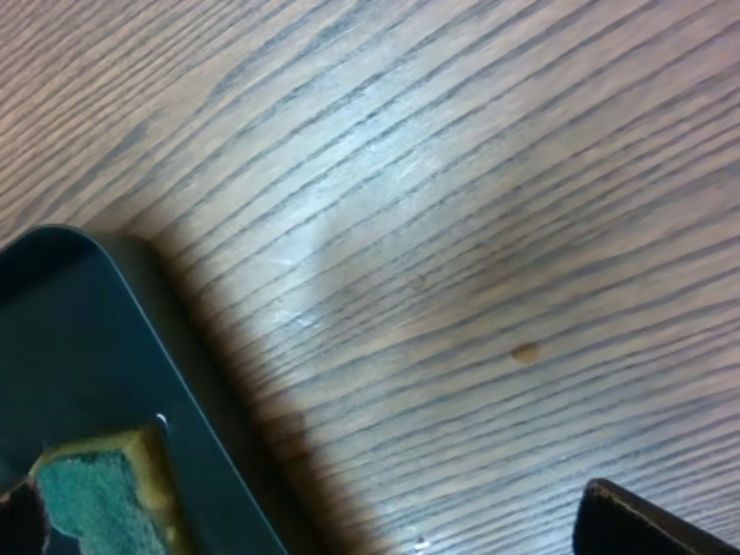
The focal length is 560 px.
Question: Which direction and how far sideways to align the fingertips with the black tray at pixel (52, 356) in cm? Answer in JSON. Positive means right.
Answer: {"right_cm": -11.3}

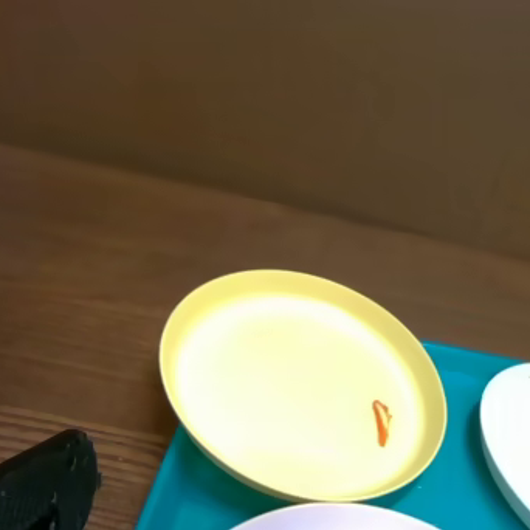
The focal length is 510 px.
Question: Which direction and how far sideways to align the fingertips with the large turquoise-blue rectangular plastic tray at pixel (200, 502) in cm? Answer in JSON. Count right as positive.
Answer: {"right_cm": -7.1}

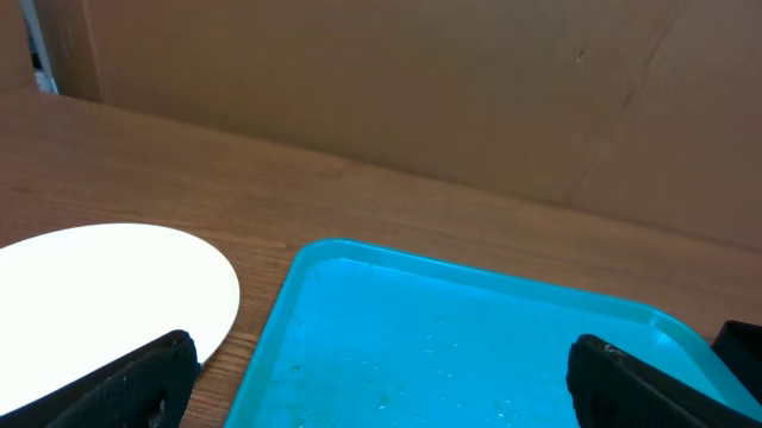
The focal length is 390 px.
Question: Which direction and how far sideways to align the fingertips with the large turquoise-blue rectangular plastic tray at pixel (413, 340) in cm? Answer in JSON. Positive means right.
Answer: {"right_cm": 2.6}

